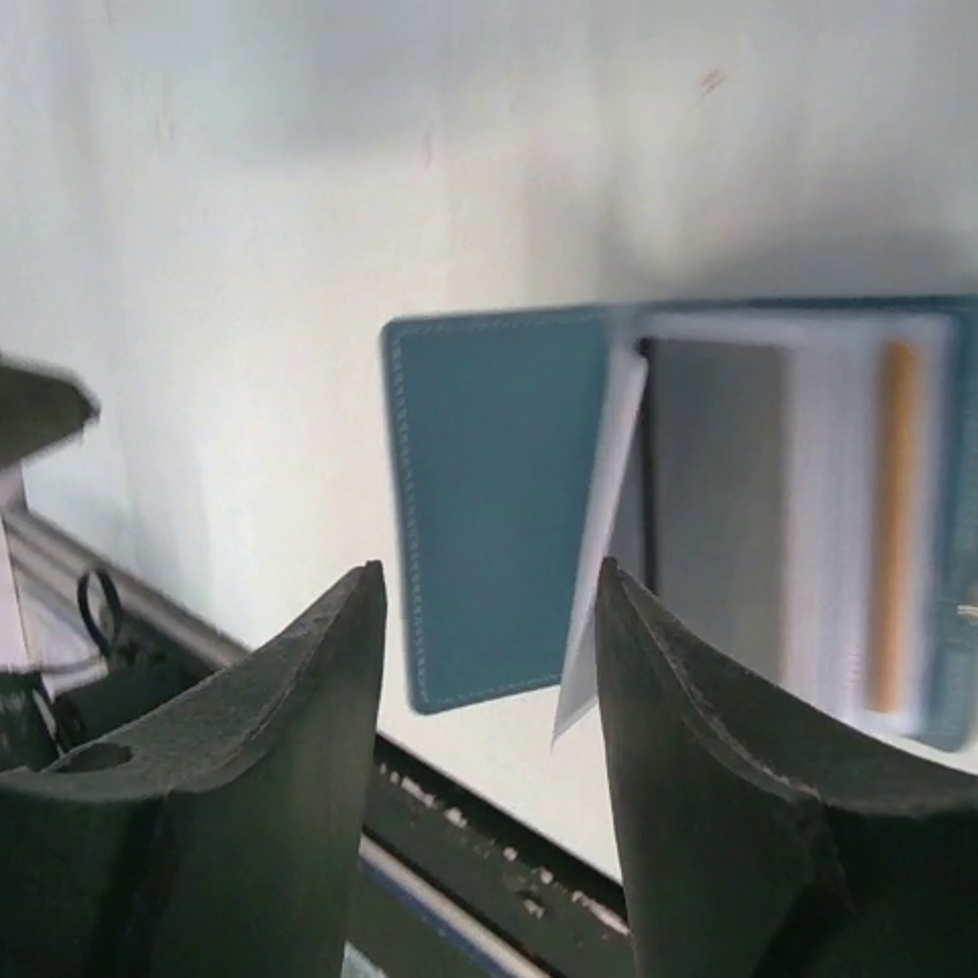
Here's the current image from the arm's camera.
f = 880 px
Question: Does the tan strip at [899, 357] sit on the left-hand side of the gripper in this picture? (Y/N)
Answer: N

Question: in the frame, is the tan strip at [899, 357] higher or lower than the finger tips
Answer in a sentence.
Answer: The tan strip at [899, 357] is higher in the frame.

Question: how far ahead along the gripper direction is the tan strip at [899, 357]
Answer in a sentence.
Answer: The fingertips would come level with the tan strip at [899, 357] after a forward move of 5.3 centimetres.

